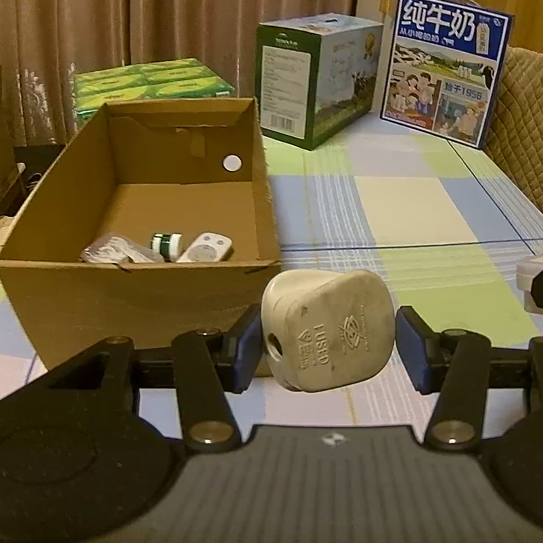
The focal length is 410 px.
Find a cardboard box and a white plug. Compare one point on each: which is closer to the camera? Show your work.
Cardboard box: at (317, 64), depth ≈ 62.0 cm
White plug: at (330, 326), depth ≈ 13.4 cm
Comparison: 13.4 < 62.0
Answer: white plug
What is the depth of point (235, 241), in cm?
47.9
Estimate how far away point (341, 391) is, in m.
0.33
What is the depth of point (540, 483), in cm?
4.4
